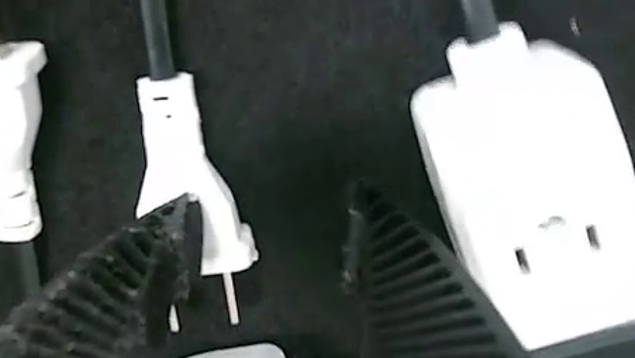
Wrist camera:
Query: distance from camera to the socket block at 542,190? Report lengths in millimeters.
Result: 102 mm.
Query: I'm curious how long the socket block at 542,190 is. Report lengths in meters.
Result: It's 0.053 m long.
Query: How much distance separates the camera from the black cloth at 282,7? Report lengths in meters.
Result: Depth: 0.109 m.
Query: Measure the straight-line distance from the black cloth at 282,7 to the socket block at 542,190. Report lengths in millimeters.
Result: My estimate is 51 mm.
